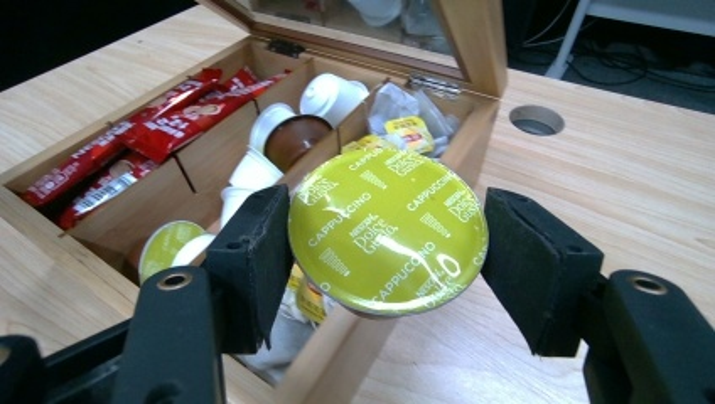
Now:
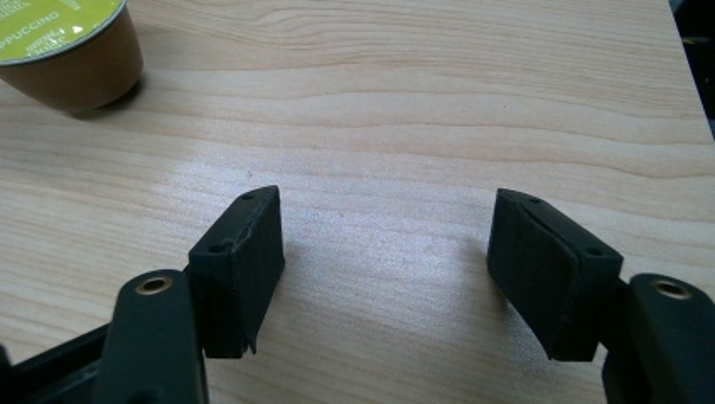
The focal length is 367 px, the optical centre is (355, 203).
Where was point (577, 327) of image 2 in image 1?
on the gripper
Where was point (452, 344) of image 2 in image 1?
out of view
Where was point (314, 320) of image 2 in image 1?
out of view
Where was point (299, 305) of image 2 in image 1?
out of view
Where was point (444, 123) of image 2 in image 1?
out of view
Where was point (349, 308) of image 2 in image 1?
out of view
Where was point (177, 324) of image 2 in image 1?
on the gripper
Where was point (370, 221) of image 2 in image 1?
out of view
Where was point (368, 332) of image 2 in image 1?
out of view
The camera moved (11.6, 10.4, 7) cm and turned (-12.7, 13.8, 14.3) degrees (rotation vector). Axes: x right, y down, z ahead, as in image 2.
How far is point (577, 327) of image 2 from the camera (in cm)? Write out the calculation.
Match in image 1: it moves with the camera, so can't triangulate
Depth by eye ≈ 6.7 cm
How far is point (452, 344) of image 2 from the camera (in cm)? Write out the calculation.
Match in image 1: out of view, so can't triangulate
Depth by eye ≈ 9.6 cm
